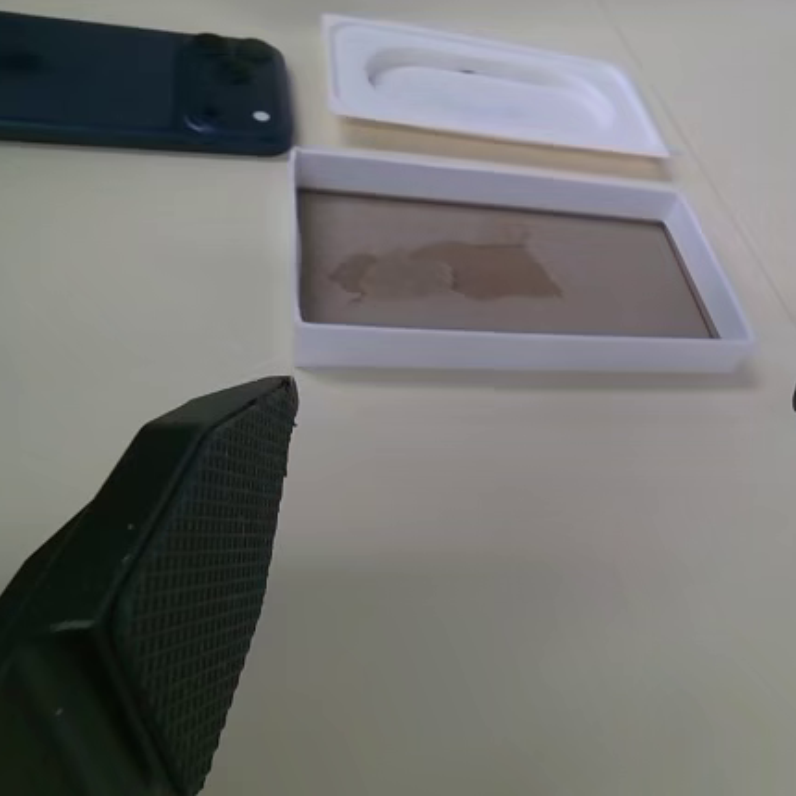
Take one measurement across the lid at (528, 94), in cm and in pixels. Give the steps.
Physical size ≈ 16.1 cm
Endpoints: (330, 64), (647, 112)
Apparent size = sqrt((647 - 330)^2 + (112 - 64)^2) = 321 px
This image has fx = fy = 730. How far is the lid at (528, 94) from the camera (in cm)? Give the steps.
Depth = focal length * physical size / apparent size = 730 * 16.1 / 321 = 36.6 cm
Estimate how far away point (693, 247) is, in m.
0.311
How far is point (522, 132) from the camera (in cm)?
33.9
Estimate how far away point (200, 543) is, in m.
0.069
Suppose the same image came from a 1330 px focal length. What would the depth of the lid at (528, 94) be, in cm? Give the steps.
Depth = focal length * physical size / apparent size = 1330 * 16.1 / 321 = 66.7 cm
